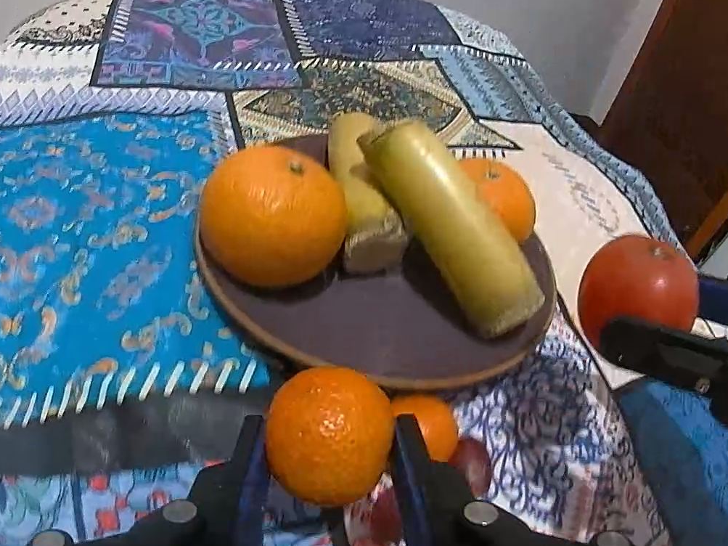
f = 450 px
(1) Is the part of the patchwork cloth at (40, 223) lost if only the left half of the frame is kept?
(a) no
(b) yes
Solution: a
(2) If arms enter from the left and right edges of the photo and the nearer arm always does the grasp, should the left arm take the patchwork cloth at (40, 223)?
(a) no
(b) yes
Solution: b
